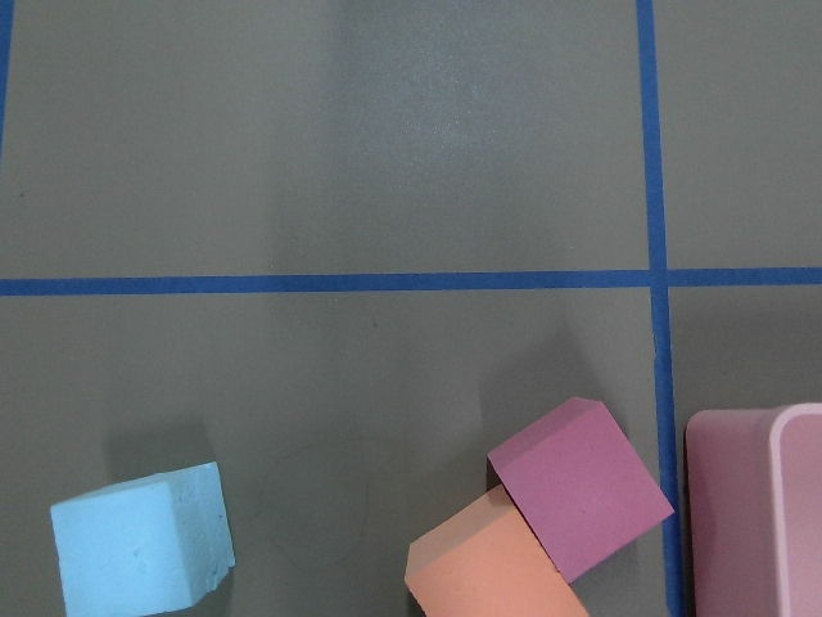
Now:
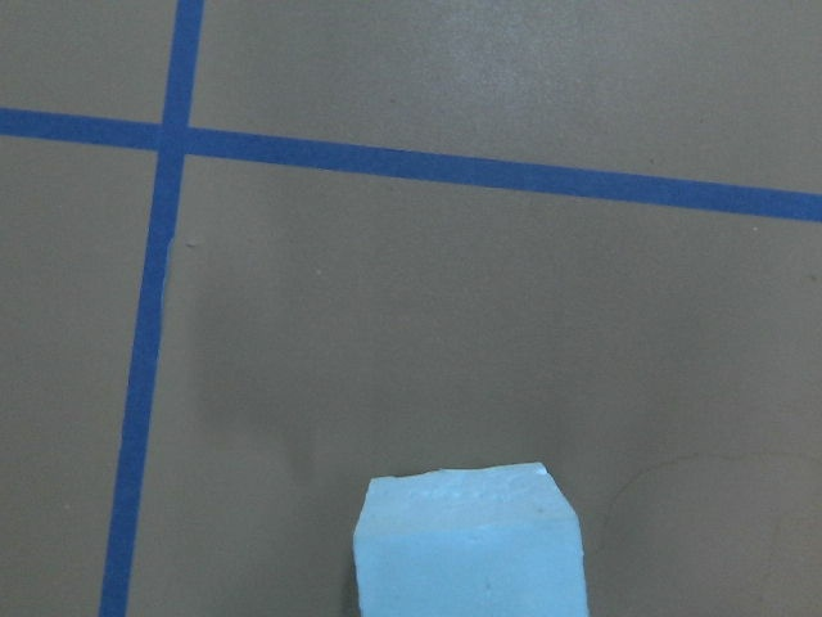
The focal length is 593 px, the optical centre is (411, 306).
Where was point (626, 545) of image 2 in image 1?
[275, 506]
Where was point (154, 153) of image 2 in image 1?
out of view
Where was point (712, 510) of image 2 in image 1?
[326, 478]
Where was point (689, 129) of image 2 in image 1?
[289, 244]
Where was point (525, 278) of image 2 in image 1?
[199, 346]
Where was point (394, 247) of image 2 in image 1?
[119, 337]
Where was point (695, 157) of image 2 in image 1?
[295, 261]
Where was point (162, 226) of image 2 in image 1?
out of view
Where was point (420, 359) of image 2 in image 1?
[140, 403]
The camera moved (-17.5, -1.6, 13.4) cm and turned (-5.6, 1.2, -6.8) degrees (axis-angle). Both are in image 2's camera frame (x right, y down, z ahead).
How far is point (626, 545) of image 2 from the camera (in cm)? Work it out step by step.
In image 1: (275, 506)
Lens distortion: small
With the camera's turn undone = (275, 506) rotated by (5.6, -1.2, 6.8) degrees = (247, 427)
Shift in x = 247 - 626 = -379 px
Pixels from centre = 247 - 411 = -164 px
Depth = (focal length * move right - pixels from centre * move ahead) / shift = (593 * (-17.5) - (-164) * 13.4) / (-379) = (-10377.5 - (-2197.6)) / (-379) = -8179.9 / (-379) = 21.6 cm
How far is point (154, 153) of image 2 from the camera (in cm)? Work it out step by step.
In image 1: out of view, so can't triangulate
Depth by eye ~ 21.9 cm
